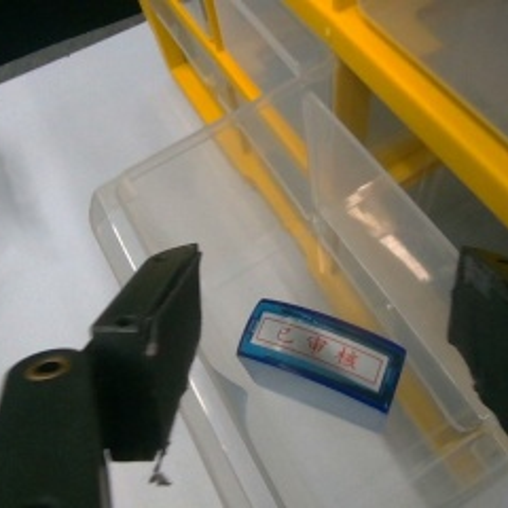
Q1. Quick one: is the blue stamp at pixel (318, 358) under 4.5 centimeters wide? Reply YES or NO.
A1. YES

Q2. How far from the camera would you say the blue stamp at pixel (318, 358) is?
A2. About 13 centimeters

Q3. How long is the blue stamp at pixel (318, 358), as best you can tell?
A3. About 5 centimeters

